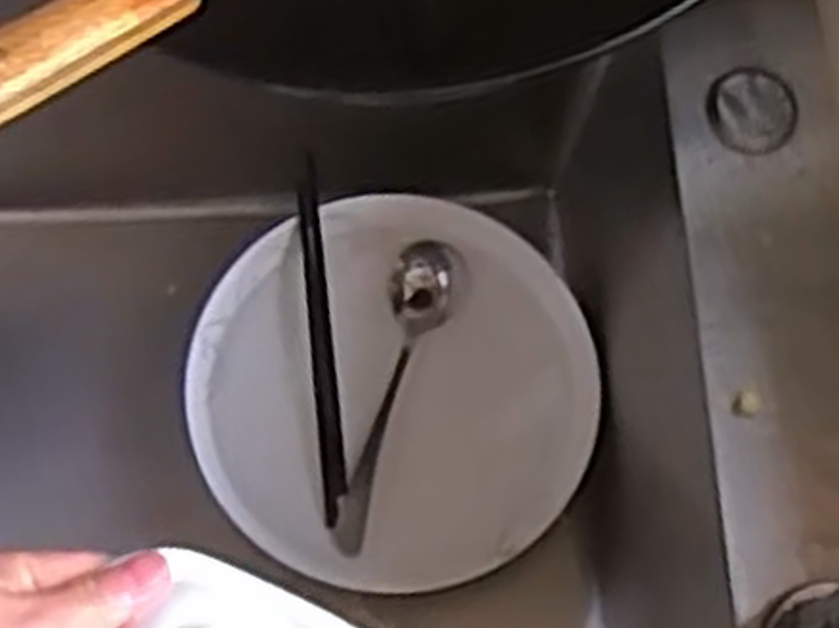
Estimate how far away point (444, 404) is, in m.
0.679
